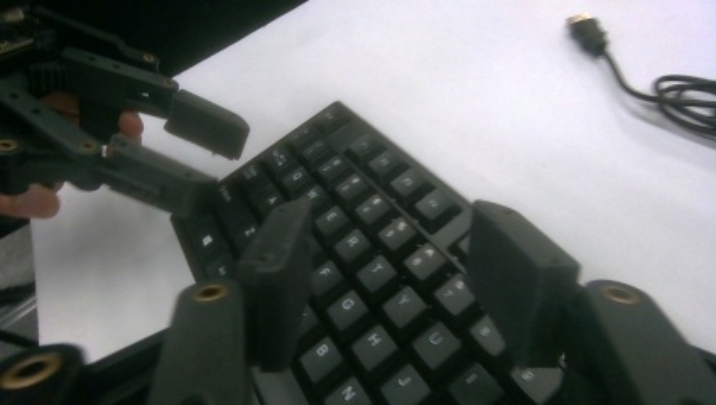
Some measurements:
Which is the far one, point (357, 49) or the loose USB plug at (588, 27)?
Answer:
Point (357, 49) is the farther one.
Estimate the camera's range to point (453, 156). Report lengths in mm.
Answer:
I'd say 214 mm.
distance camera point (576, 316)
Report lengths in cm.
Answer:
Roughly 6.7 cm from the viewpoint.
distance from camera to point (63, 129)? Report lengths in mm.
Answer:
139 mm.
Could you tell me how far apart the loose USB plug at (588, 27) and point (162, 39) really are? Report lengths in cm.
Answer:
39.0 cm
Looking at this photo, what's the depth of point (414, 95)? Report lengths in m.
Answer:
It's about 0.254 m away.
